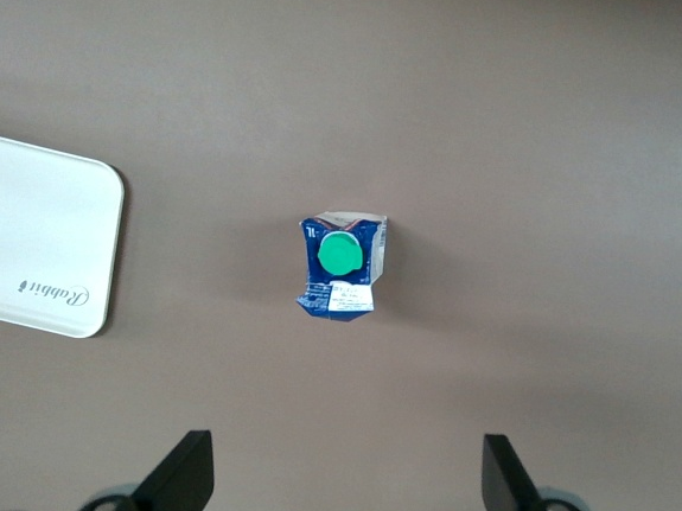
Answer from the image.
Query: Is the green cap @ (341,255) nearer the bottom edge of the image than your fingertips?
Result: No.
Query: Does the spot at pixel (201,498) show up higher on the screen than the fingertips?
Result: No.
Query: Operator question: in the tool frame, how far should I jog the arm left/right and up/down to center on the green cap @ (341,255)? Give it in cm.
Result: In the gripper's own frame, pointing the fingers straight at the green cap @ (341,255) calls for a shift of 1.9 cm to the left and 5.5 cm up.
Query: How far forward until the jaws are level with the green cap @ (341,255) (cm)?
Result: Estimated 18.8 cm.
